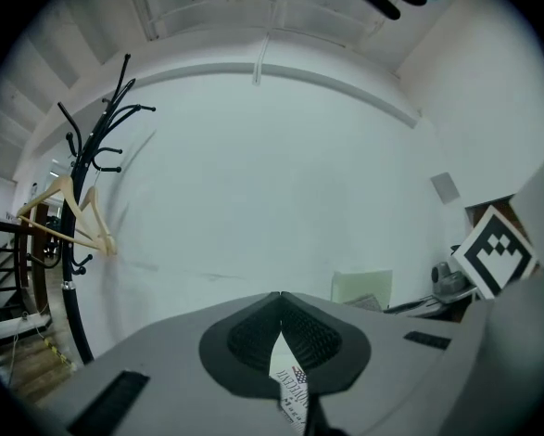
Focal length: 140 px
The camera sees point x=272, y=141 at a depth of 53 centimetres.
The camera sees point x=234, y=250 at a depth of 44 centimetres.
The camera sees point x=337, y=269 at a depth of 46 centimetres.
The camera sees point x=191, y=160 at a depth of 48 centimetres.
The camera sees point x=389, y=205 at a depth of 54 centimetres.
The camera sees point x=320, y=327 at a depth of 6 centimetres.
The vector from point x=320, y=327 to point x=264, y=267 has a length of 40 centimetres.
